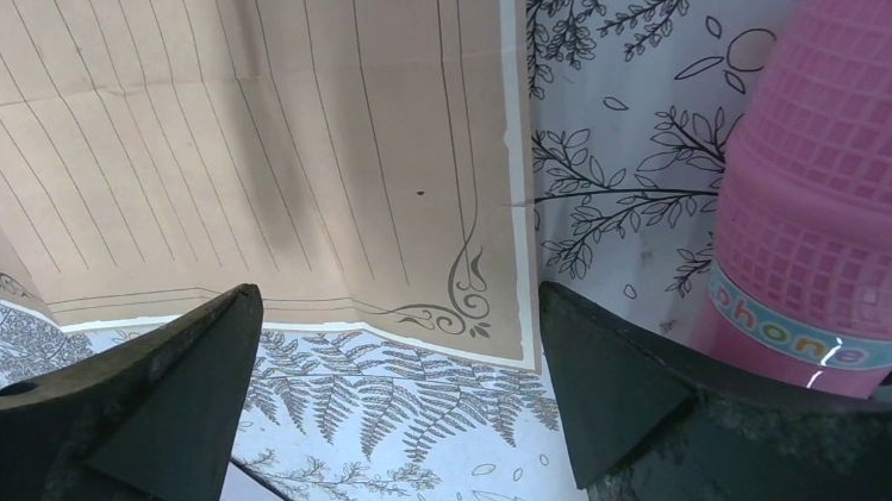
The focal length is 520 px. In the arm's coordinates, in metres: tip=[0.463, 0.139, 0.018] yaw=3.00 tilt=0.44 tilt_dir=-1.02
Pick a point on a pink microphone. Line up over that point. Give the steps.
Pink microphone: pixel (802, 317)
Spot straight below the gripper: (410, 271)
Error right in the picture ~ 0.083 m
Error up in the picture ~ 0.031 m (measured in the arm's xy plane; from this camera angle, the point appears below the landing spot)
Picture right, in the arm's axes = (cos(yaw), sin(yaw)) = (cos(3.00), sin(3.00)) = (-0.990, 0.141)
Picture up, in the arm's axes = (-sin(yaw), cos(yaw)) = (-0.141, -0.990)
Move = error right * picture right + error up * picture up = 0.083 * (-0.990, 0.141) + 0.031 * (-0.141, -0.990) = (-0.087, -0.019) m
New position = tip + move = (0.463, 0.139) + (-0.087, -0.019) = (0.376, 0.120) m
Distance to move = sqrt((-0.087)**2 + (-0.019)**2) = 0.089 m
Lined up before moving (within 0.02 m)? 0.089 >= 0.02, so no
